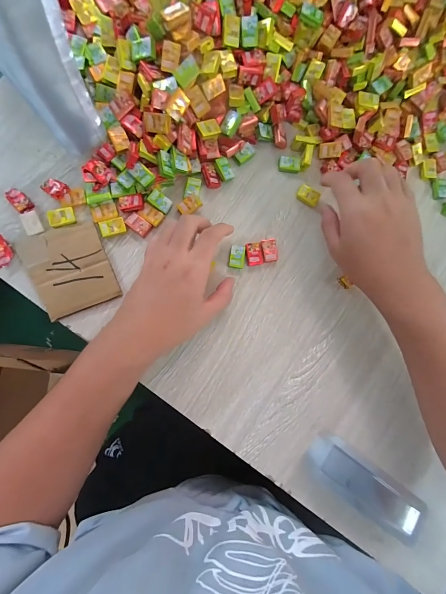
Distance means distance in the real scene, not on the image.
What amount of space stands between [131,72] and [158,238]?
0.596ft

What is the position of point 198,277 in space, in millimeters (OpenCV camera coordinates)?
(-23, -19, 267)

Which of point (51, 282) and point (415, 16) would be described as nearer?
point (51, 282)

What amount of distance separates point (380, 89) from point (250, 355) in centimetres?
35.8

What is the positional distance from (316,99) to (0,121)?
360 mm

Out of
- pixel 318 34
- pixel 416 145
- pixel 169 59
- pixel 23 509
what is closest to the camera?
pixel 23 509

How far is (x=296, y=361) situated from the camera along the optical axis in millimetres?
329

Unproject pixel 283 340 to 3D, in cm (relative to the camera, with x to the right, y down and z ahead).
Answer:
(7.0, 5.0, 32.8)

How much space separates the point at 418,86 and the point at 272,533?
556 millimetres

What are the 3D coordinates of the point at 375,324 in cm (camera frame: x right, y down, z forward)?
(18.7, 3.3, 34.5)

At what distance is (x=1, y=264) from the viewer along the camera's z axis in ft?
0.970

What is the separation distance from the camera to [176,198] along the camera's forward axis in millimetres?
331

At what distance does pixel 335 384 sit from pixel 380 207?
0.199 m

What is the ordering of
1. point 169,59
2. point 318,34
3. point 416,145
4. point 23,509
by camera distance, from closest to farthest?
1. point 23,509
2. point 169,59
3. point 318,34
4. point 416,145

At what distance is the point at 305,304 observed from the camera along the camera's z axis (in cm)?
33.7

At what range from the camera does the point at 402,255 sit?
0.272 meters

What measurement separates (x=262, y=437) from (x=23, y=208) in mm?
360

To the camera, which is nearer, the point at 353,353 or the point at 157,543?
the point at 157,543

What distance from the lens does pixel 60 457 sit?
9.79 inches

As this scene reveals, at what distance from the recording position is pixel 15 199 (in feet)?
0.984

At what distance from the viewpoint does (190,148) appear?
30.8 centimetres

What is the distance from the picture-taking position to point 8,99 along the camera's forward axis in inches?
11.75
